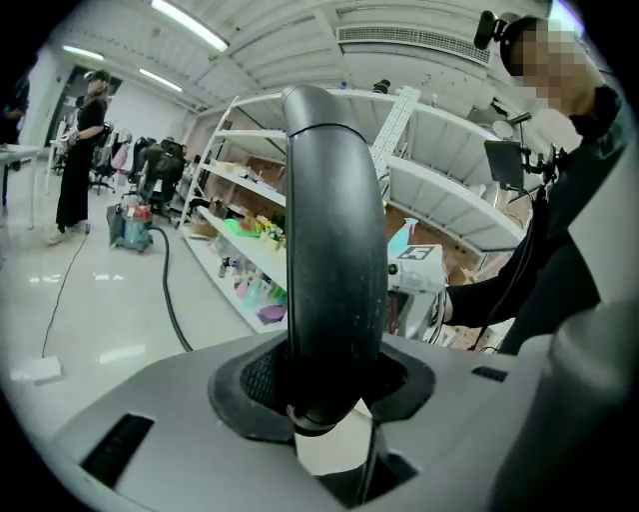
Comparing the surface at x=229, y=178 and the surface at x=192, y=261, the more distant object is the surface at x=192, y=261.
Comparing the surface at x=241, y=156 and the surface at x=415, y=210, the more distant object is the surface at x=241, y=156.
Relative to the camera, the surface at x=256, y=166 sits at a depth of 1.92 m.
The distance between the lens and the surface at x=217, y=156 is 1.62 m.
